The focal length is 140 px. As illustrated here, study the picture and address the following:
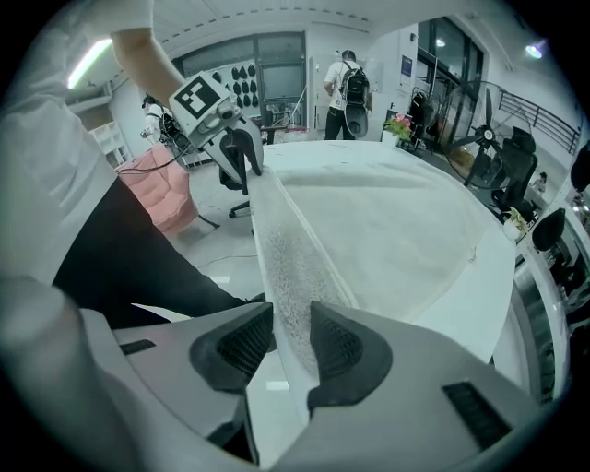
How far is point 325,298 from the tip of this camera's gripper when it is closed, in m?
0.036

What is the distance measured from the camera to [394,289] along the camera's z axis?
0.115 m

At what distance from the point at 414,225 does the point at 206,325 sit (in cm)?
23.5

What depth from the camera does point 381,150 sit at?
44.0cm

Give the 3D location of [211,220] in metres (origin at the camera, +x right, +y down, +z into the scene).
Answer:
(-0.825, -0.130, 1.287)

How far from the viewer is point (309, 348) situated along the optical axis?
9.5cm

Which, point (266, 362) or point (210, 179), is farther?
point (210, 179)

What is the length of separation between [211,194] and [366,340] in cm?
202.6

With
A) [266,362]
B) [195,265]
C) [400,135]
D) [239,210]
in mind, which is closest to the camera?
[400,135]

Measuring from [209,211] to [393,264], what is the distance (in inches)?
64.88

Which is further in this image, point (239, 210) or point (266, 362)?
point (239, 210)

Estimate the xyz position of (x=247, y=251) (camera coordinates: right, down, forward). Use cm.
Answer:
(-35.4, 13.6, 104.1)

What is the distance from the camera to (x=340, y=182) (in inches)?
8.88

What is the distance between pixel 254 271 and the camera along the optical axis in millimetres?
928

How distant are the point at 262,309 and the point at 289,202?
124 mm

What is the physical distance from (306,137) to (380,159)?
7.677ft

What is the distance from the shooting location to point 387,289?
117 mm

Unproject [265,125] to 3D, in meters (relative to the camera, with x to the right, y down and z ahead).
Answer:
(-0.578, -2.197, 2.400)

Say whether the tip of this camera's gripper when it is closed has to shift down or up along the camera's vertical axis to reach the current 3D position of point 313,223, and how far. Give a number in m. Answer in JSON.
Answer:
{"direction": "up", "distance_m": 0.065}

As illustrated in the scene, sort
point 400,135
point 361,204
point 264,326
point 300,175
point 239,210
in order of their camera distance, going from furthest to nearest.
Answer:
point 239,210 → point 400,135 → point 300,175 → point 361,204 → point 264,326

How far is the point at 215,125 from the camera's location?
179mm

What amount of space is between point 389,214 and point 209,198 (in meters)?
1.881

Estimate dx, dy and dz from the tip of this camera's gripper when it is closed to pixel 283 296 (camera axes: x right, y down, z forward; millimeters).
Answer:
(-2, 2, 9)

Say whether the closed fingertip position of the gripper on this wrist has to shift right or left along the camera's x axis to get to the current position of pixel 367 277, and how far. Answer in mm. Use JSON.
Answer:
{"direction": "right", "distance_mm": 79}

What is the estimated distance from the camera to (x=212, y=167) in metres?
2.333

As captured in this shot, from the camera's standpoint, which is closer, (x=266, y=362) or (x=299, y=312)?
(x=299, y=312)

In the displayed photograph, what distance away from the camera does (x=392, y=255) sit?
13.3 cm
